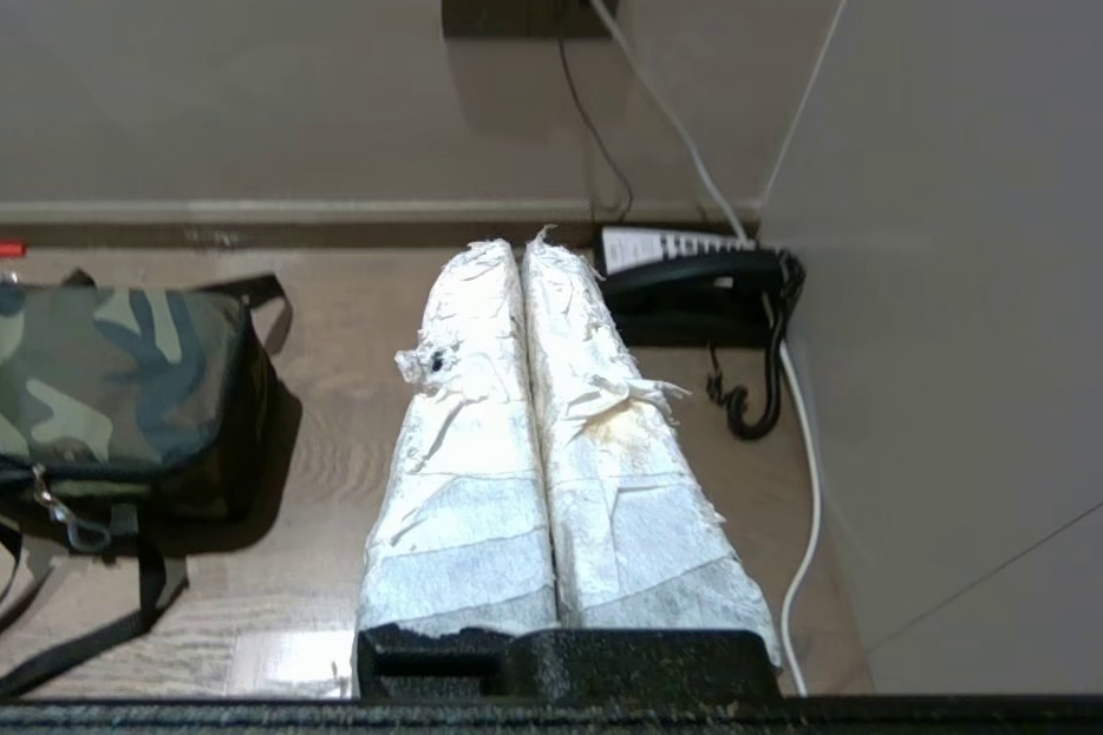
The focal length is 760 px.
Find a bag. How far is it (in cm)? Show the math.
Position in the image: (84, 400)
Opposite edges: (83, 660), (86, 278)
Apparent size = √((86 − 83)² + (660 − 278)²) = 382 px
Real size ≈ 37.6 cm
Depth = focal length × real size / apparent size = 760 × 37.6 / 382 = 74.8 cm
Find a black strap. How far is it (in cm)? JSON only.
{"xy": [162, 583], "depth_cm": 73.4}
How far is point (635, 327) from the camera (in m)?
0.906
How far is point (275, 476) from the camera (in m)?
0.838
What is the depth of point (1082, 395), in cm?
45.2
